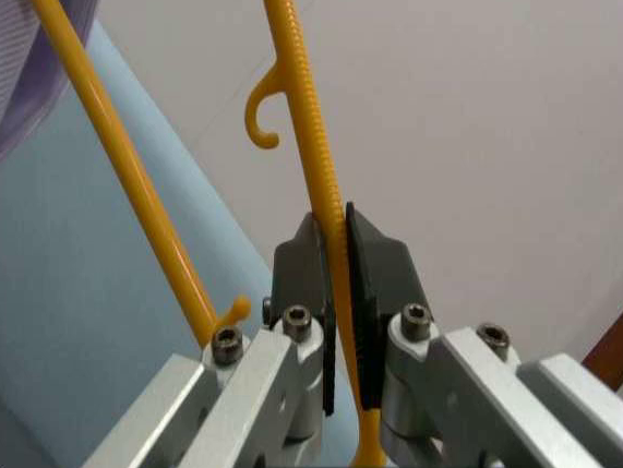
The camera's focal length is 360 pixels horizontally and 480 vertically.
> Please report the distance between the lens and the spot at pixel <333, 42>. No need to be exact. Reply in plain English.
Its depth is about 65 cm.
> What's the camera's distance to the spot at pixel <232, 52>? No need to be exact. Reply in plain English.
Estimated at 66 cm.
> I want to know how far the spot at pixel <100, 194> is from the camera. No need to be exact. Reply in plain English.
The camera is 55 cm from the spot at pixel <100, 194>.
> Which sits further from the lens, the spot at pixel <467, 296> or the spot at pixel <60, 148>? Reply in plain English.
I'd go with the spot at pixel <467, 296>.
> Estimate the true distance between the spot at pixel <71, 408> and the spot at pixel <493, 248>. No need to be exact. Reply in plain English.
My estimate is 73 cm.
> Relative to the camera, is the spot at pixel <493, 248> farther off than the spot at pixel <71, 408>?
yes
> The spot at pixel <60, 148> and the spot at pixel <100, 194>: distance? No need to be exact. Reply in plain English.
Best guess: 9 cm.
